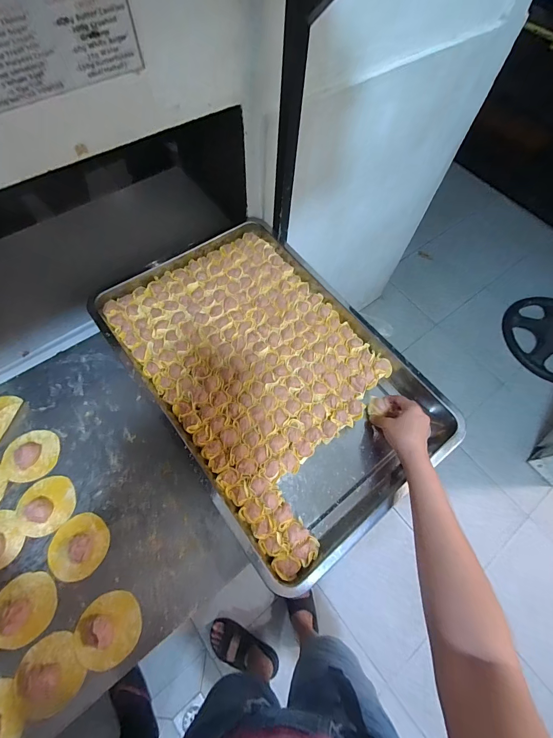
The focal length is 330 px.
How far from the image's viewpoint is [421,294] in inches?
66.29

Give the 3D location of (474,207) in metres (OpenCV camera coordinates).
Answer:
(1.215, -0.991, 2.043)

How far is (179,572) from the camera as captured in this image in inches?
18.37

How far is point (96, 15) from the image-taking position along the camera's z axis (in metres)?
0.345

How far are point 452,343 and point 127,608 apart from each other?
1594 mm

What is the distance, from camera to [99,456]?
52.4 cm

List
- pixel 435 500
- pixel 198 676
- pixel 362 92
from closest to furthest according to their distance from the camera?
pixel 435 500, pixel 362 92, pixel 198 676

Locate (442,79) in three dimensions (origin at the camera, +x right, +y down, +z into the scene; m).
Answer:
(0.382, -0.665, 0.763)

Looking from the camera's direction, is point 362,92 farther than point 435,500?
Yes

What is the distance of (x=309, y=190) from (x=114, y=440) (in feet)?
2.150

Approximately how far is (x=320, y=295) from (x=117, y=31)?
441mm

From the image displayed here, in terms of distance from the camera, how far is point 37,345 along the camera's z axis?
60.7cm

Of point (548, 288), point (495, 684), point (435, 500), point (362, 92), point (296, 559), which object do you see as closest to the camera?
point (495, 684)

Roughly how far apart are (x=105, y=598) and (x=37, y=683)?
10.1cm

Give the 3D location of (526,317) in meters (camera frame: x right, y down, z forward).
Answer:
(1.230, -0.252, 1.639)

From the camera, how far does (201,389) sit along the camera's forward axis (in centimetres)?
55.0

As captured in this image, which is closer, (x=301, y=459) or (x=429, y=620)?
(x=429, y=620)

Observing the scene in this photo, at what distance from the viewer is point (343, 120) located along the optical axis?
26.45 inches

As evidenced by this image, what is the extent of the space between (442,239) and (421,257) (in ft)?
0.631

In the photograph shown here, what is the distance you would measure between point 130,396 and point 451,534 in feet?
1.657

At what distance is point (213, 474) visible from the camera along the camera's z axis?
498 mm

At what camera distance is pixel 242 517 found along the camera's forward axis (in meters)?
0.470

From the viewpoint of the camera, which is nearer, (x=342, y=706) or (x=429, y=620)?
(x=429, y=620)
